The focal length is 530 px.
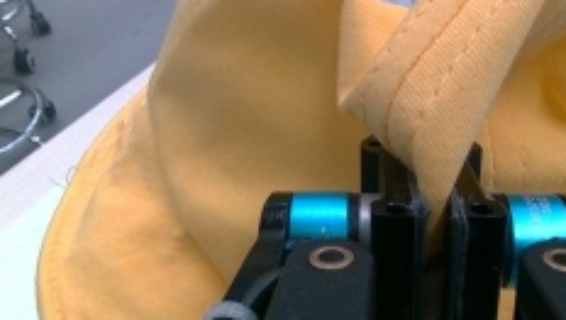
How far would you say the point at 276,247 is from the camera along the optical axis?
8.4cm

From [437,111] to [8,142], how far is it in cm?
148.3

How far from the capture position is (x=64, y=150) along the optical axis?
21.76 inches

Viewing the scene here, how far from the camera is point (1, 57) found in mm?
1691

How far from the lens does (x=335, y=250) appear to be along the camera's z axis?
0.245 feet

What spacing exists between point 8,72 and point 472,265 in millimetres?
1778

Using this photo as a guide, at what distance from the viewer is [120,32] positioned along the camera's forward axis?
181.8 centimetres

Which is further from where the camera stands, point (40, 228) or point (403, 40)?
point (40, 228)

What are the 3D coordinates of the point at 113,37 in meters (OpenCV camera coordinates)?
(-0.538, -0.396, 1.803)

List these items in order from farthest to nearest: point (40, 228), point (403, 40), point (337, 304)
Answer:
point (40, 228) → point (403, 40) → point (337, 304)

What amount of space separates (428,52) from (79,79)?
169.1 cm

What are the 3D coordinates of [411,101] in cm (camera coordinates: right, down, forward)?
(2.2, -1.0, 8.7)

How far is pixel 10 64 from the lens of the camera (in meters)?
1.67

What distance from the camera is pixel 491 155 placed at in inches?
4.96

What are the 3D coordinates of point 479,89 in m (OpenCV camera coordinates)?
(0.033, -0.012, 0.086)

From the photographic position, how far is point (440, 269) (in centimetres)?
8.8

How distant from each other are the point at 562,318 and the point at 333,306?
1.06 inches

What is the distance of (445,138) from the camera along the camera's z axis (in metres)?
0.09

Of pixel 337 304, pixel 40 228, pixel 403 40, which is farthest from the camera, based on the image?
pixel 40 228

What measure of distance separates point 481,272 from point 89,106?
62.75 inches

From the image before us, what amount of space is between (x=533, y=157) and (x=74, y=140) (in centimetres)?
51.0

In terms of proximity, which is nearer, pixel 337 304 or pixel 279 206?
pixel 337 304

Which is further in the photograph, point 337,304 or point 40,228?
point 40,228
